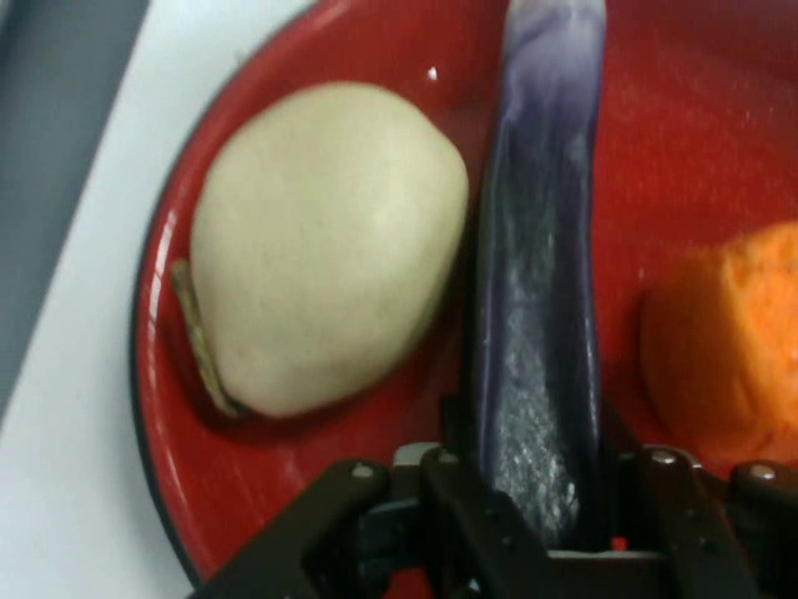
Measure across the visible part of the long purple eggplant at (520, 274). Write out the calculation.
Real span ≈ 2.6 cm
Edge pixels: (476, 274), (591, 274)
Span in pixels = 591 - 476 = 115 px
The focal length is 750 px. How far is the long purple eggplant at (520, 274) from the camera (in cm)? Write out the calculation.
Distance = focal length × real span / span in pixels = 750 × 2.6 / 115 = 17.0 cm
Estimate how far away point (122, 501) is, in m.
0.233
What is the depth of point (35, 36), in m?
0.286
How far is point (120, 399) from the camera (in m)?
0.242
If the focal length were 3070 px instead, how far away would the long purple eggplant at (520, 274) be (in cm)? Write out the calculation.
Distance = focal length × real span / span in pixels = 3070 × 2.6 / 115 = 69.4 cm
